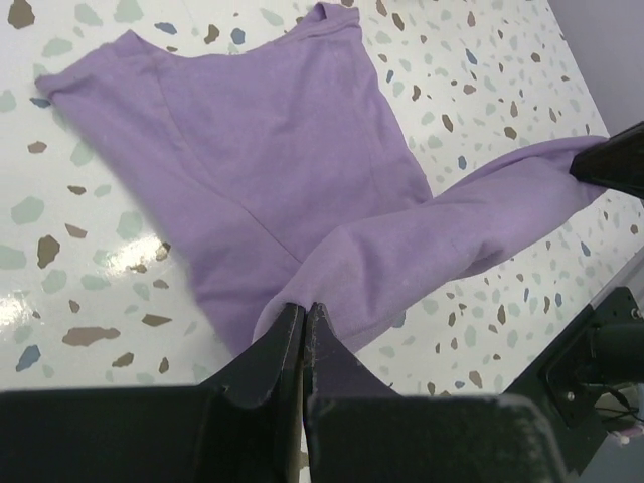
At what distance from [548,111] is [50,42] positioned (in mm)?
535

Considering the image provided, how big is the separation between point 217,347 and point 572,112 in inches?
21.39

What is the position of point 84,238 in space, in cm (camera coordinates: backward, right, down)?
(-25.5, -16.0, -0.4)

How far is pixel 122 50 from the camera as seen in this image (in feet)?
0.934

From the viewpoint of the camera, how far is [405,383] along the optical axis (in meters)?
0.341

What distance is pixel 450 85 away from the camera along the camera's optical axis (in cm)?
43.2

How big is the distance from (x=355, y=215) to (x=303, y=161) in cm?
6.5

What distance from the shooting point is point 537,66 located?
512 millimetres

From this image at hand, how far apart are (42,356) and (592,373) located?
1.656 feet

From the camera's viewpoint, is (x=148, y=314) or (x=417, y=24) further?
(x=417, y=24)

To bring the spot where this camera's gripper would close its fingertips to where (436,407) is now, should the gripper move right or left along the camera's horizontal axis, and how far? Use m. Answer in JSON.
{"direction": "right", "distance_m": 0.017}

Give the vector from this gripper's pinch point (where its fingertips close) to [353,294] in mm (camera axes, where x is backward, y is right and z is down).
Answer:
(-8, 18, -5)

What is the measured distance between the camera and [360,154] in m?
0.362

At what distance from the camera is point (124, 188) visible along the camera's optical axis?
0.271 metres

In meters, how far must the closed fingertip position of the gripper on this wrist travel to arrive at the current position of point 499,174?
0.139

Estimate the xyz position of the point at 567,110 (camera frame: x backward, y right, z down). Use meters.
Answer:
(-0.524, 0.322, -0.182)

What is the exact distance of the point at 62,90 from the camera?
26.2 cm

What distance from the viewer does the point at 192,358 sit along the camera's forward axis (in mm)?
271

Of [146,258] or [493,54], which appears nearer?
[146,258]

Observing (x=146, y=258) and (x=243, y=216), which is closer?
(x=146, y=258)

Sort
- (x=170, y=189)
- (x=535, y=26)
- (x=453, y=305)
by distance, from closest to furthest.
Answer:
1. (x=170, y=189)
2. (x=453, y=305)
3. (x=535, y=26)

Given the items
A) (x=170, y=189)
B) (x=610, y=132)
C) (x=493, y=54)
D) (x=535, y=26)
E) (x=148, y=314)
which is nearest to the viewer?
(x=148, y=314)

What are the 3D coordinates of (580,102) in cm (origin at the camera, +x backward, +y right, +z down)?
(-54.1, 35.1, -19.9)

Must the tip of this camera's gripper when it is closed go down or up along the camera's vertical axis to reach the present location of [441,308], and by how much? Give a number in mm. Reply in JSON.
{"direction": "down", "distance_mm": 36}

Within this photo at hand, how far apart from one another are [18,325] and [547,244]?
1.641ft

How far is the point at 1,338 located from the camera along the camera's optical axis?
0.228m

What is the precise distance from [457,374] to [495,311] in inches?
3.22
